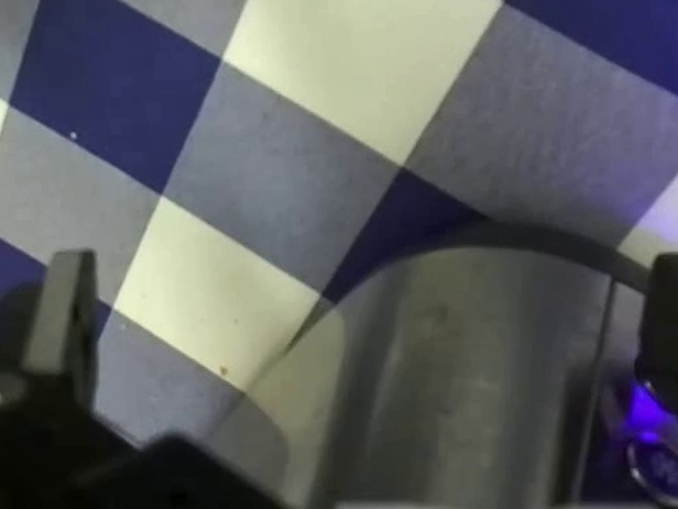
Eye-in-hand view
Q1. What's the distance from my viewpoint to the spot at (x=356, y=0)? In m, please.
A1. approx. 0.192 meters

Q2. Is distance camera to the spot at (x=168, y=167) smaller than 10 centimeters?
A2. no

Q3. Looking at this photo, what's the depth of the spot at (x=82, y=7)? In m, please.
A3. approx. 0.210 meters

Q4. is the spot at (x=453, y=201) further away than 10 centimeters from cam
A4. yes

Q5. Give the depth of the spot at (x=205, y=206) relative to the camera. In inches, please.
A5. approx. 9.0 inches

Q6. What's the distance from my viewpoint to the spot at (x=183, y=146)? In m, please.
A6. approx. 0.222 meters

